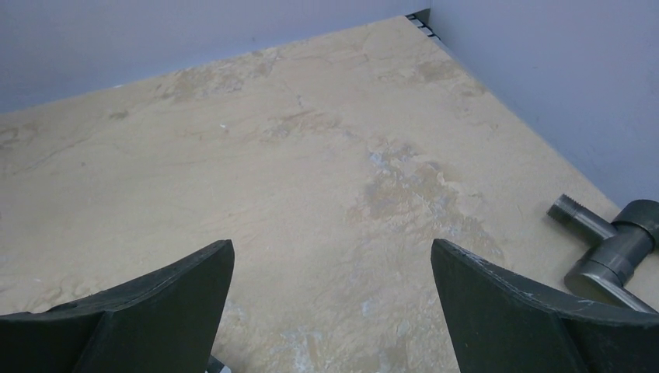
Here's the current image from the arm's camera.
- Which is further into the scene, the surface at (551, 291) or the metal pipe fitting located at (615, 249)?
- The metal pipe fitting located at (615, 249).
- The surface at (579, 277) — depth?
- 21.7 cm.
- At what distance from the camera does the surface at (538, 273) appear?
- 23.8 cm.
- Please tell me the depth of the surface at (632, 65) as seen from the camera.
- 24.8 cm.
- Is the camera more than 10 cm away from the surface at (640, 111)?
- Yep.
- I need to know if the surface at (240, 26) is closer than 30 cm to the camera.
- Nope.
